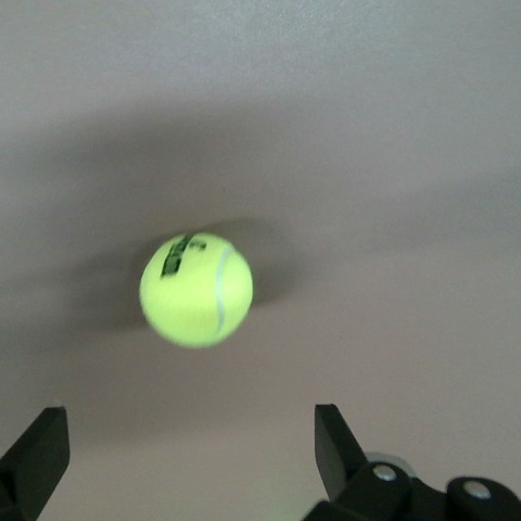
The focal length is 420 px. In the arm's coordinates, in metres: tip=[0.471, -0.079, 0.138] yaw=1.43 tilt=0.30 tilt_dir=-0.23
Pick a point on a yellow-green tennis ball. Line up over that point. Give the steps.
Yellow-green tennis ball: pixel (197, 284)
Going straight down, the gripper lands at: (203, 305)
Gap right in the image ≈ -0.004 m
Gap up in the image ≈ 0.012 m
Image right, in the arm's axes = (cos(yaw), sin(yaw)) = (cos(1.43), sin(1.43)) = (0.140, 0.990)
Image up, in the arm's axes = (-sin(yaw), cos(yaw)) = (-0.990, 0.140)
Move = gap right × image right + gap up × image up = -0.004 × (0.140, 0.990) + 0.012 × (-0.990, 0.140) = (-0.012, -0.002) m
New position = tip + move = (0.471, -0.079) + (-0.012, -0.002) = (0.459, -0.081) m
Length of the move = √((-0.012)² + (-0.002)²) = 0.012 m
Lined up already (within 0.02 m)? 0.012 < 0.02, so yes
